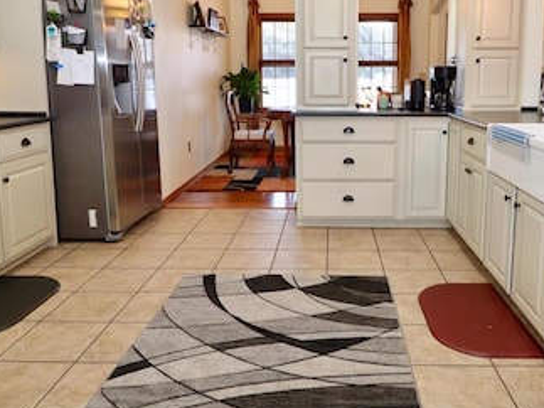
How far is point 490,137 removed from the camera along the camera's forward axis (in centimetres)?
244

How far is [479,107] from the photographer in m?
3.56

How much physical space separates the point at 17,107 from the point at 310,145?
2093 mm

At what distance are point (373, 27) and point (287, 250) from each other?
5004 millimetres

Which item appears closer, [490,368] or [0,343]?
[490,368]

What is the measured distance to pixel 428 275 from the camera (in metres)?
2.89

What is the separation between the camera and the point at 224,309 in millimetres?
2602

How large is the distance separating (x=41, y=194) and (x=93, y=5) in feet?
4.36

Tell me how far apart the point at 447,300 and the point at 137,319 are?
1.62 meters

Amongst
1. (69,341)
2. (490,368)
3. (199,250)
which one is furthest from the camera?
(199,250)

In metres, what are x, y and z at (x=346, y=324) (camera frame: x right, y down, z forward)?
(0.38, 0.58, 2.40)

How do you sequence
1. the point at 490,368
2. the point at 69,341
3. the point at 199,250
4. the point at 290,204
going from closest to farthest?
the point at 490,368 < the point at 69,341 < the point at 199,250 < the point at 290,204

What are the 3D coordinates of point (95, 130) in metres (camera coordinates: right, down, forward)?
(-1.23, -0.54, 3.41)

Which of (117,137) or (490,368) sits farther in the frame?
(117,137)

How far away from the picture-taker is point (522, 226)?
214cm

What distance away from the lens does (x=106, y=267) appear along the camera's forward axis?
322cm

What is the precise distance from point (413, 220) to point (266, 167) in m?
2.85

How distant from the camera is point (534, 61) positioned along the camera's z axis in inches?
134

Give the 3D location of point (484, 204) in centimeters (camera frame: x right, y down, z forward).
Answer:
(124, 0, 266)

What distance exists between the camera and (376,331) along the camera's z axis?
7.62 feet

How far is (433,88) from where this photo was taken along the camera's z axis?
374 centimetres

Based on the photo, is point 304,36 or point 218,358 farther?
point 304,36

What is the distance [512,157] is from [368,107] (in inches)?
74.0
